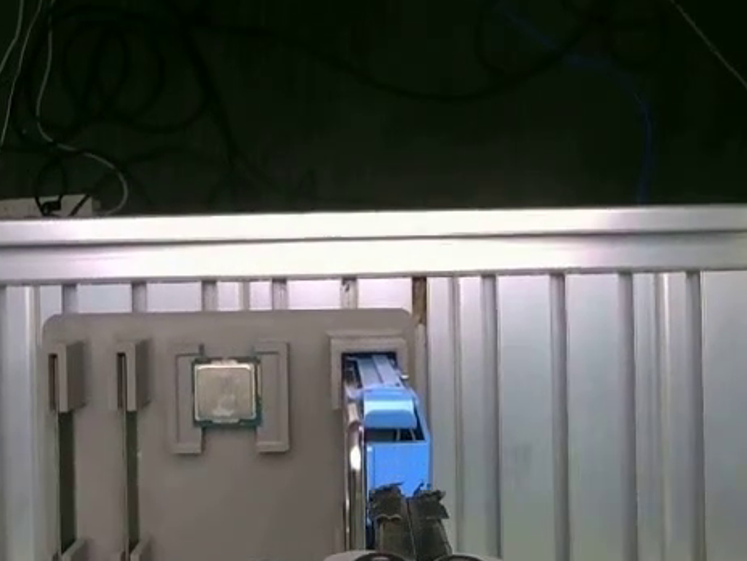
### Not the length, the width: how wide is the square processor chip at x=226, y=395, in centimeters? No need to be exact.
Around 3 centimeters, I'd say.

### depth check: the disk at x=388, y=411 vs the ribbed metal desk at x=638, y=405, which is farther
The ribbed metal desk.

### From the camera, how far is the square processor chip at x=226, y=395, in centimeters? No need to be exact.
Depth: 34 centimeters.

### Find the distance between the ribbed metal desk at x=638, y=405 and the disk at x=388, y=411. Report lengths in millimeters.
Close to 227 millimeters.

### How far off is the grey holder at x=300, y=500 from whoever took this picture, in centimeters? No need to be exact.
Approximately 35 centimeters.

